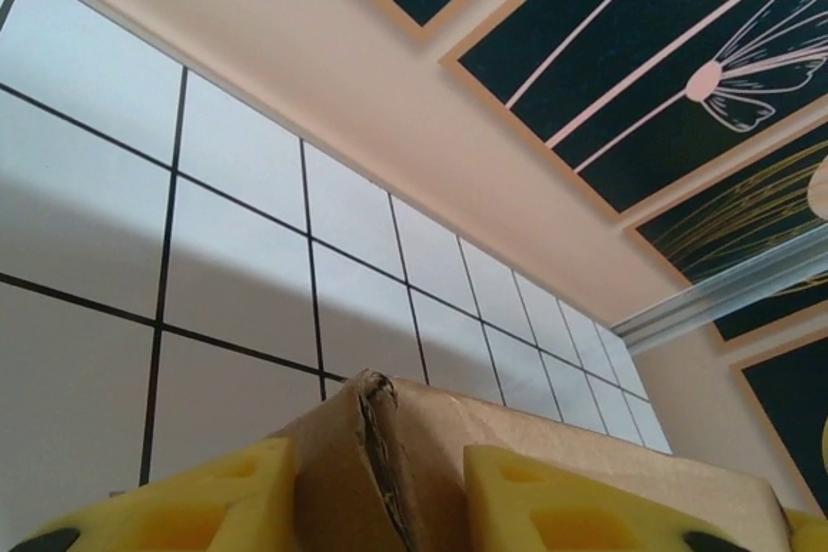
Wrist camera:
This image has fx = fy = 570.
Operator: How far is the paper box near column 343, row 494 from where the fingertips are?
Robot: approx. 1.2 centimeters
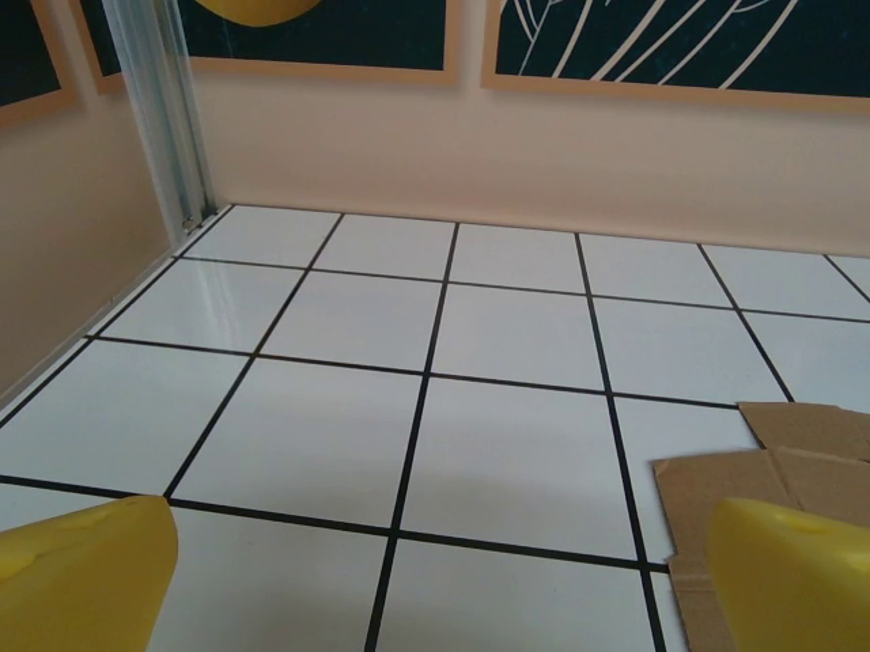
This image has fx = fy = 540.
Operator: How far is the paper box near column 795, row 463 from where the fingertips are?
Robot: approx. 23.5 centimeters
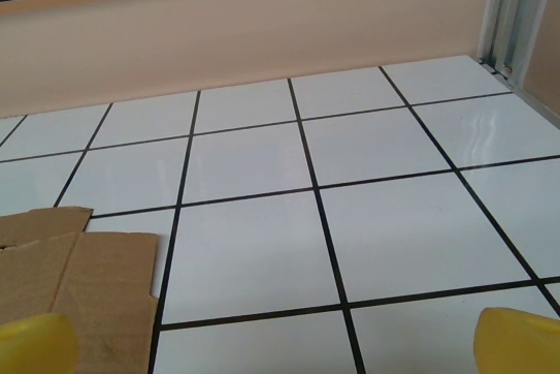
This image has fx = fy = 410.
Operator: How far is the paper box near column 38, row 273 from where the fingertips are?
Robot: approx. 22.0 centimeters
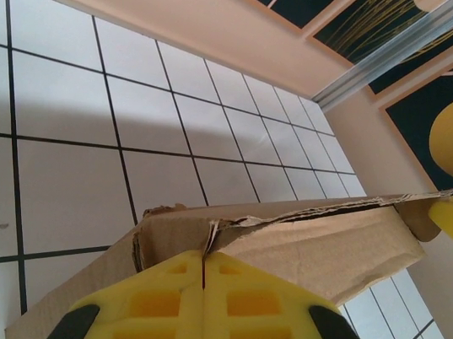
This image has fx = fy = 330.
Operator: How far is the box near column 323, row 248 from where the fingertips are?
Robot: approx. 10.3 centimeters
